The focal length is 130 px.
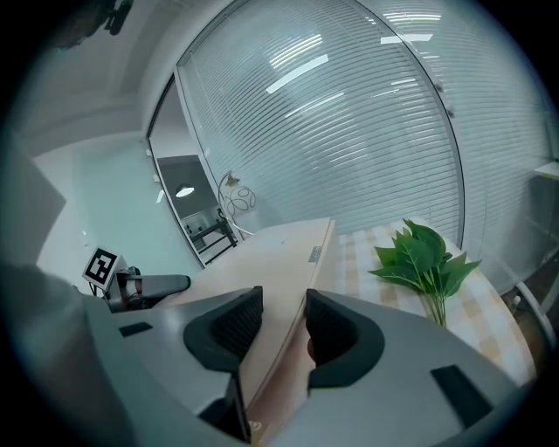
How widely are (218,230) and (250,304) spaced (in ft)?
7.585

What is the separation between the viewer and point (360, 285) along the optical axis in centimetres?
24.7

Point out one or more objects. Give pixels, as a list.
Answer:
- box [266,253]

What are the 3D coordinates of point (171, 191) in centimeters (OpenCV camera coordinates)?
(-194.5, -55.4, 195.5)

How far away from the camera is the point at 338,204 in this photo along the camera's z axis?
0.499m

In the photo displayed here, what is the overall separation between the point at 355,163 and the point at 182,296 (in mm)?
593

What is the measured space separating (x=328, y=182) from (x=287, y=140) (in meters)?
0.241

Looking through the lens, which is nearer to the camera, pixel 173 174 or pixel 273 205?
pixel 273 205

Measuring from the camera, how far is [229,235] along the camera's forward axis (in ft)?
7.327

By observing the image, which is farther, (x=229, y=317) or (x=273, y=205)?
(x=273, y=205)

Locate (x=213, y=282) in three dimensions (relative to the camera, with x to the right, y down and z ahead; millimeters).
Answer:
(-86, 78, 153)

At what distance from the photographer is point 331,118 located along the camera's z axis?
0.391m

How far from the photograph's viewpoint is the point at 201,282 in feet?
0.532

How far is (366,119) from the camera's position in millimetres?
341

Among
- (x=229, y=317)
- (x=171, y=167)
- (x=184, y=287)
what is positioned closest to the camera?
(x=229, y=317)

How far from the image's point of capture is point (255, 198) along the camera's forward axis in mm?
523

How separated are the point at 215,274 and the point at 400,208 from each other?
60.5 centimetres

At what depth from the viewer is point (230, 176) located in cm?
51.2
